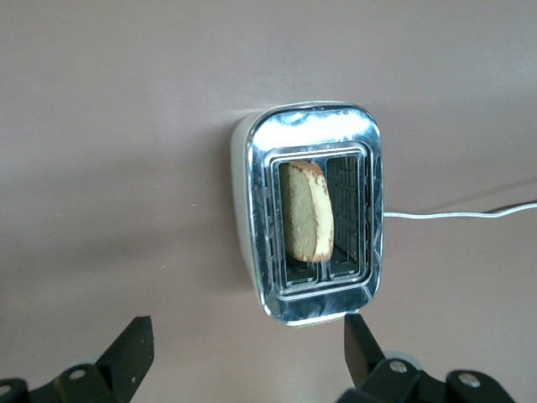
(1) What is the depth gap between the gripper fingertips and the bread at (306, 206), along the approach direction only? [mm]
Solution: around 162 mm
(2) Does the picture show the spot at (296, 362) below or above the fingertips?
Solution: below
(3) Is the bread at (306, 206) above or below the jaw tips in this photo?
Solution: above
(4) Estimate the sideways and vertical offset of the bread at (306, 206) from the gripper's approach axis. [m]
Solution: right 0.048 m, up 0.038 m
